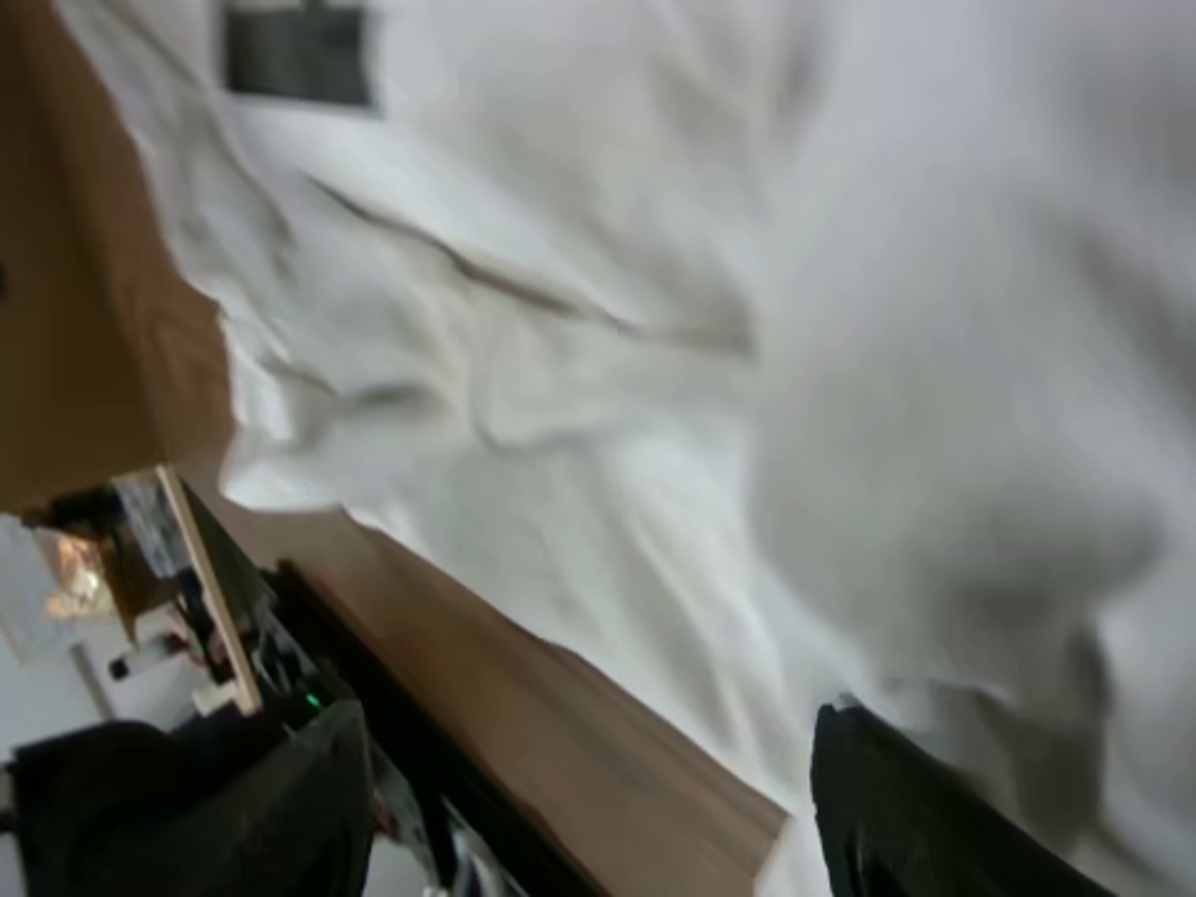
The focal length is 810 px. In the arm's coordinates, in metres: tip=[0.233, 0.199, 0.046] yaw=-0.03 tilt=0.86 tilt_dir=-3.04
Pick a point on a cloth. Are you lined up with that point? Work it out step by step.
Cloth: pixel (830, 327)
Spot straight below the gripper: (890, 545)
Gap right in the picture ≈ -0.014 m
Gap up in the picture ≈ 0.035 m
Picture right, in the arm's axes = (cos(yaw), sin(yaw)) = (cos(-0.03), sin(-0.03)) = (1.000, -0.030)
Picture up, in the arm's axes = (-sin(yaw), cos(yaw)) = (0.030, 1.000)
Move = gap right × picture right + gap up × picture up = -0.014 × (1.000, -0.030) + 0.035 × (0.030, 1.000) = (-0.013, 0.035) m
Goal = tip + move = (0.233, 0.199) + (-0.013, 0.035) = (0.220, 0.234) m
Length of the move = √((-0.013)² + 0.035²) = 0.037 m
Lined up (within 0.02 m)? 0.037 ≥ 0.02, so no
